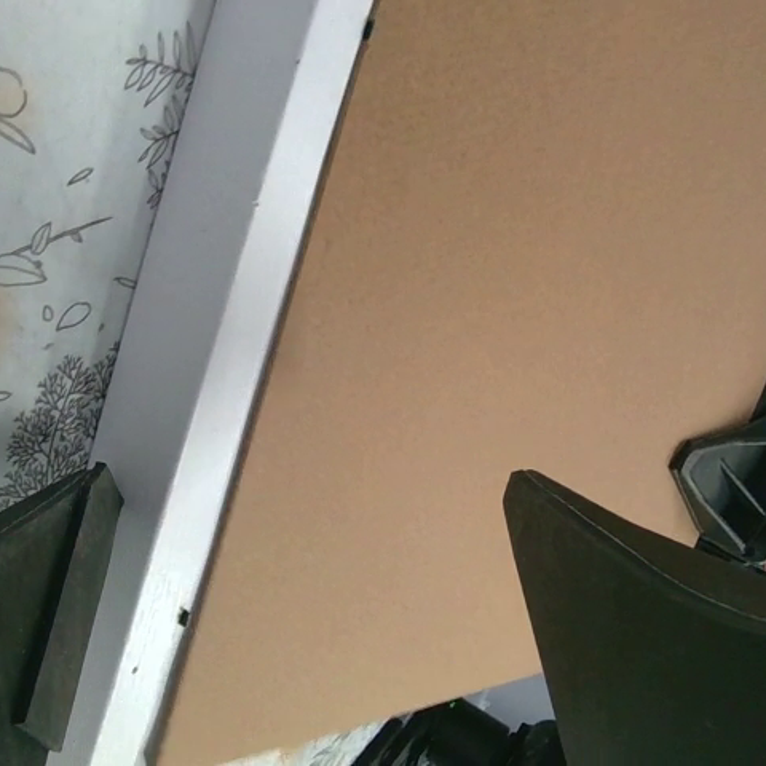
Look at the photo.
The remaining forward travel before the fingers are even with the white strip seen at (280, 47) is 4.8cm.
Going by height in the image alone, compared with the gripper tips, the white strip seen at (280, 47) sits higher.
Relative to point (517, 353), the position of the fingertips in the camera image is lower.
